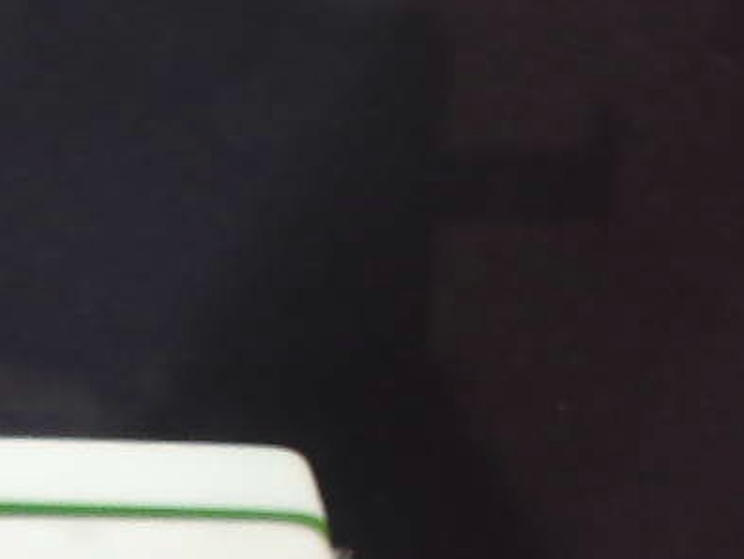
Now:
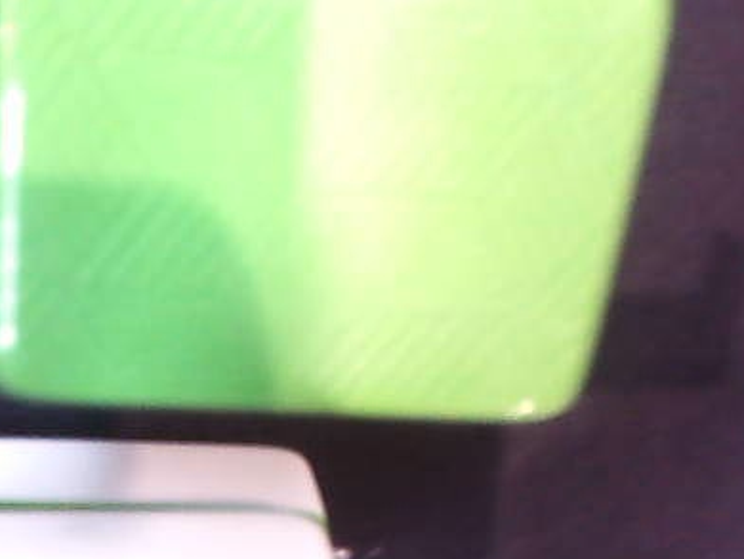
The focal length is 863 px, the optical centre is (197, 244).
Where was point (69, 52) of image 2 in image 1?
out of view
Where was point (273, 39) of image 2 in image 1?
out of view
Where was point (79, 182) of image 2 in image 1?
out of view
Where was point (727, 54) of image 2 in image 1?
out of view
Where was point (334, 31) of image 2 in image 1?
out of view
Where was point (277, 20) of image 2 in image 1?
out of view
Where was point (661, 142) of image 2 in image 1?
out of view
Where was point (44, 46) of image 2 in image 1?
out of view
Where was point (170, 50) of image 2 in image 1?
out of view
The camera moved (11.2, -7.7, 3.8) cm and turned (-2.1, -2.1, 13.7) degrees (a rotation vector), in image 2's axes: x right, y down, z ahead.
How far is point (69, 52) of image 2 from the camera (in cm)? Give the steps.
Match in image 1: out of view, so can't triangulate
Depth by eye ≈ 5.8 cm
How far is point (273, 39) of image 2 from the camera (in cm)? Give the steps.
Match in image 1: out of view, so can't triangulate
Depth by eye ≈ 5.9 cm
